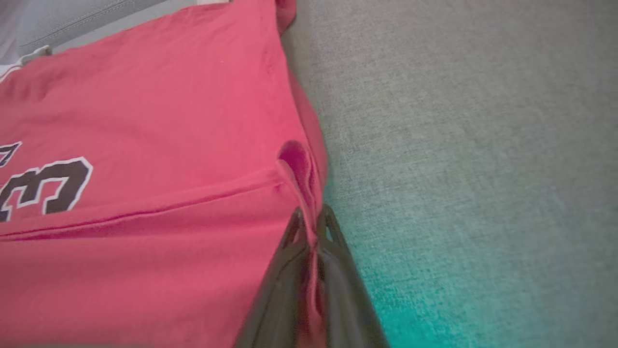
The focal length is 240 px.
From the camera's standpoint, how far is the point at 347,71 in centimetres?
14.3

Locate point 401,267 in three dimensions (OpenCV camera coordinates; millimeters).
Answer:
(39, 31, 100)

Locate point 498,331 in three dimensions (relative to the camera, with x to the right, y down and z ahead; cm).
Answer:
(7.3, 5.3, 8.8)

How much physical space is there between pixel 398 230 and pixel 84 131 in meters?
0.21

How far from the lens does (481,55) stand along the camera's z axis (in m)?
0.14

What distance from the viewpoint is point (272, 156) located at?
12.2 centimetres

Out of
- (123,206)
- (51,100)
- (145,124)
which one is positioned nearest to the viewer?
(123,206)

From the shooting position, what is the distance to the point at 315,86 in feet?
0.46

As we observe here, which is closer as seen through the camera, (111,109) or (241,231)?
(241,231)

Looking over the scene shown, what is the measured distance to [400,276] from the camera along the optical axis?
9.9 centimetres

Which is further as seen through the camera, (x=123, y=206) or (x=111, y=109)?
(x=111, y=109)

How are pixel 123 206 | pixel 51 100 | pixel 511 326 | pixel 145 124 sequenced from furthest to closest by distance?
pixel 51 100 > pixel 145 124 > pixel 123 206 > pixel 511 326

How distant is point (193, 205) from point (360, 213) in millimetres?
80

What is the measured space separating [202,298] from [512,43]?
0.22 meters

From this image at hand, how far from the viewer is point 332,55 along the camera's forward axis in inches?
5.88

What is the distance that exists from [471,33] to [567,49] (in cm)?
5.5

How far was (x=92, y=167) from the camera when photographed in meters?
0.14

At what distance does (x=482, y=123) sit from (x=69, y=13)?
2.009ft

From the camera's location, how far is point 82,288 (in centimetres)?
11.2

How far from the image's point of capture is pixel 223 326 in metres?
0.10

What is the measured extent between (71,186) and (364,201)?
0.17 metres

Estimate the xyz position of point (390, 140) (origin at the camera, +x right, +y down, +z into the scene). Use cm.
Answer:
(4.2, -2.7, 12.1)

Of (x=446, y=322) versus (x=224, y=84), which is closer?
(x=446, y=322)
